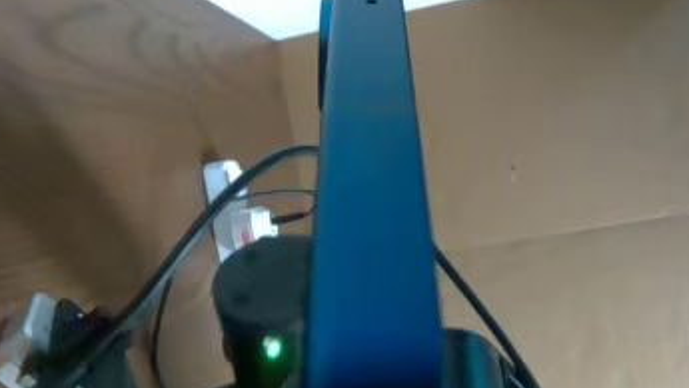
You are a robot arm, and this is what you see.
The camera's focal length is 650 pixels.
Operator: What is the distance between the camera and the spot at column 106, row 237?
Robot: 19.8 in
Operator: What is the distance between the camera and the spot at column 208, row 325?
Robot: 26.3 in
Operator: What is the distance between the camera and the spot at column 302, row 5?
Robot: 37.6 in
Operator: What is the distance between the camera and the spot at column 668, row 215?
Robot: 40.0 in
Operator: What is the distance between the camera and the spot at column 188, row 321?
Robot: 24.5 in
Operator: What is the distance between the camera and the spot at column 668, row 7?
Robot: 38.9 in
